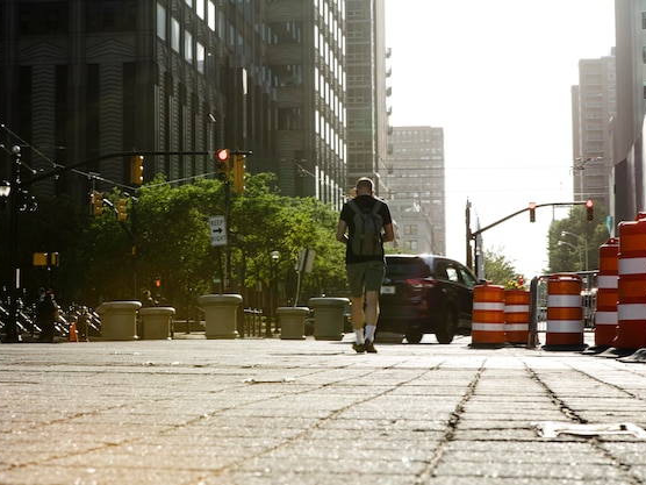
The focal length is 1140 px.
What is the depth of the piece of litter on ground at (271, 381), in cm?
671.1
